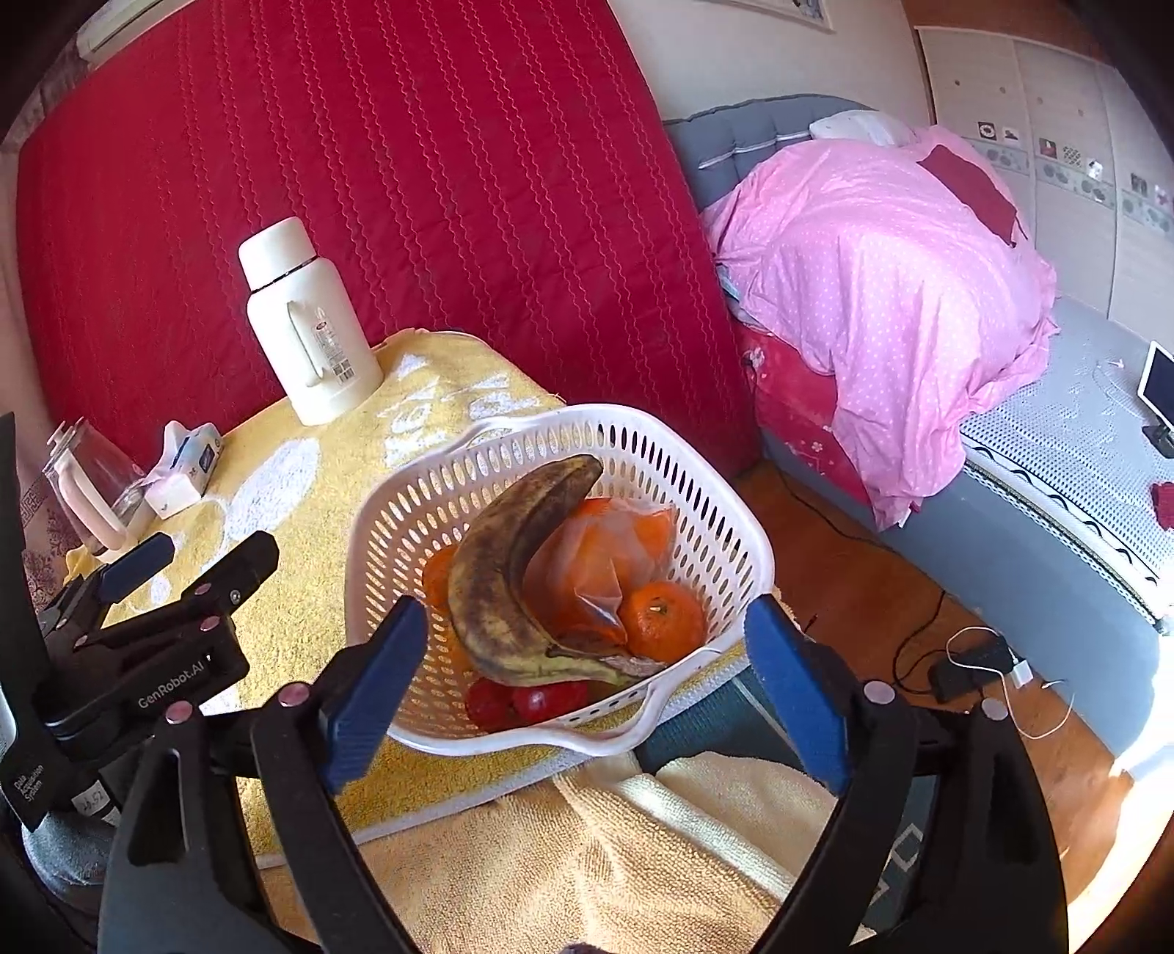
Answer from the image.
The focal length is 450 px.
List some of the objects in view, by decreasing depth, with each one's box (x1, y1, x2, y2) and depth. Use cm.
1. red mattress: [735, 323, 871, 508]; 101.8 cm
2. pink blanket: [703, 127, 1058, 528]; 71.8 cm
3. white thermos: [238, 217, 383, 426]; 39.0 cm
4. orange fruit: [421, 544, 457, 618]; 21.6 cm
5. orange fruit: [634, 507, 677, 564]; 21.3 cm
6. orange fruit: [567, 497, 612, 520]; 21.3 cm
7. orange fruit: [441, 625, 476, 673]; 20.6 cm
8. white plastic basket: [345, 404, 774, 756]; 18.7 cm
9. orange fruit: [530, 550, 627, 646]; 18.5 cm
10. orange fruit: [619, 580, 707, 664]; 18.0 cm
11. brown banana: [448, 454, 633, 687]; 15.7 cm

